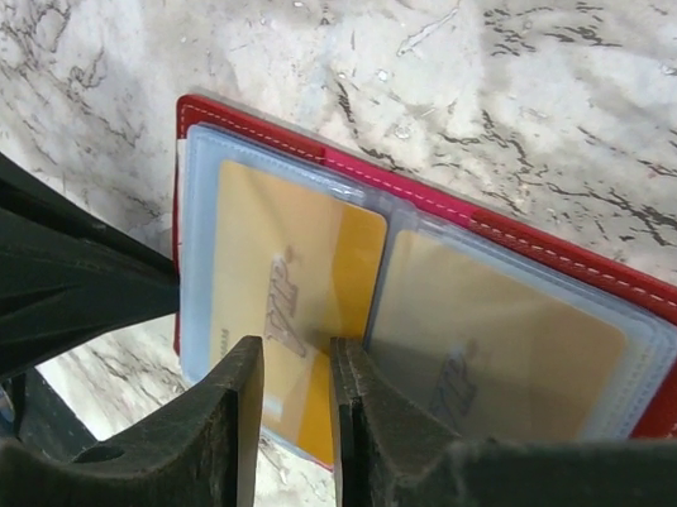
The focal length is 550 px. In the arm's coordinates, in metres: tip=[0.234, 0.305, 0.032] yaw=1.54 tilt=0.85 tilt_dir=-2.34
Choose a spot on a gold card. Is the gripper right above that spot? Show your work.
Gold card: at (298, 240)
Where the gripper would land: (318, 335)
Error right in the picture ≈ -0.007 m
Error up in the picture ≈ 0.027 m
Picture right, in the arm's axes = (cos(yaw), sin(yaw)) = (cos(1.54), sin(1.54)) = (0.031, 1.000)
Picture up, in the arm's axes = (-sin(yaw), cos(yaw)) = (-1.000, 0.031)
Move = error right * picture right + error up * picture up = -0.007 * (0.031, 1.000) + 0.027 * (-1.000, 0.031) = (-0.027, -0.006) m
Target = tip + move = (0.234, 0.305) + (-0.027, -0.006) = (0.207, 0.299) m
Distance to move = sqrt((-0.027)^2 + (-0.006)^2) = 0.028 m
Lined up (within 0.02 m)? 0.028 >= 0.02, so no
